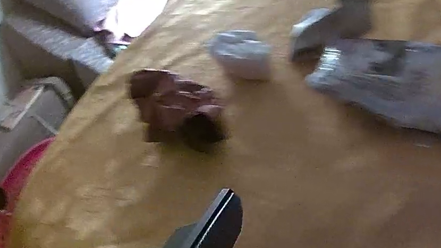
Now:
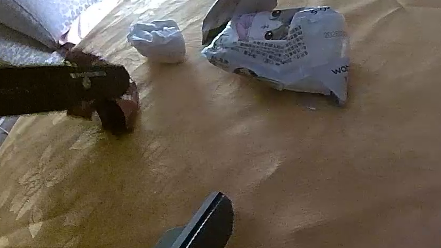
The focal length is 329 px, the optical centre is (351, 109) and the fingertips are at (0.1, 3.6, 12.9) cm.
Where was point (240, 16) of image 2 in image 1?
[336, 40]
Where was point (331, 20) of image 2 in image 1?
out of view
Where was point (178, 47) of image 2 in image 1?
[266, 64]
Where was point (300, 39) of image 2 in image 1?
[418, 79]
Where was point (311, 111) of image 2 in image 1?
[421, 148]
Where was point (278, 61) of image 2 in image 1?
[390, 96]
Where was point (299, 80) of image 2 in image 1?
[413, 119]
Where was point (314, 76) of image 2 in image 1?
[428, 115]
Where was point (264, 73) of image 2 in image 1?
[377, 107]
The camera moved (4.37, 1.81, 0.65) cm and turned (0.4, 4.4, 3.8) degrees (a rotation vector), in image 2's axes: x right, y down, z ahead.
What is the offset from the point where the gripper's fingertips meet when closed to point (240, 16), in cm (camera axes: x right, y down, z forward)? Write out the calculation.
In image 1: (336, 40)
Lens distortion: too large to triangulate
Estimated depth ≈ 18.9 cm
Right of the camera ≈ -6.8 cm
Down from the camera ≈ -5.7 cm
Offset = (right, down, depth) − fingertips = (-6.8, -5.7, 18.9) − (0.1, 3.6, 12.9) = (-6.9, -9.3, 6.0) cm
Between the fingers? no
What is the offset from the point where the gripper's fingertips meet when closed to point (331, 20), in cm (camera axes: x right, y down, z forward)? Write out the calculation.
In image 1: out of view, so can't triangulate
Estimated depth ≈ 16.4 cm
Right of the camera = (x − centre x) × depth ÷ focal length = (331 − 351) × 16.4 ÷ 329 = -1.0 cm
Down from the camera = (y − centre y) × depth ÷ focal length = (20 − 109) × 16.4 ÷ 329 = -4.4 cm
Offset = (right, down, depth) − fingertips = (-1.0, -4.4, 16.4) − (0.1, 3.6, 12.9) = (-1.1, -8.0, 3.5) cm
Between the fingers? no
